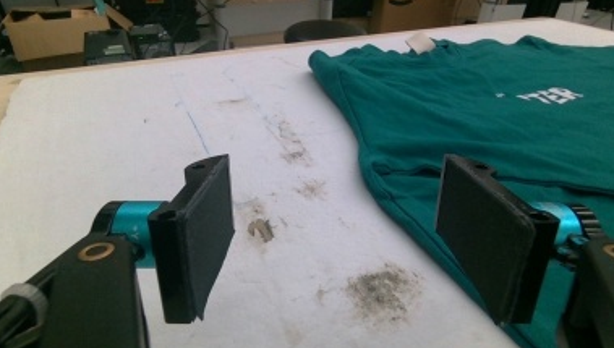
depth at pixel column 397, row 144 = 23 cm.
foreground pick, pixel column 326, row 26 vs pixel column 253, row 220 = Pixel column 253, row 220.
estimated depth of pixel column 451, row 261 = 16 cm.
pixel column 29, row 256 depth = 16 cm.
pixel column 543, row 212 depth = 8 cm.
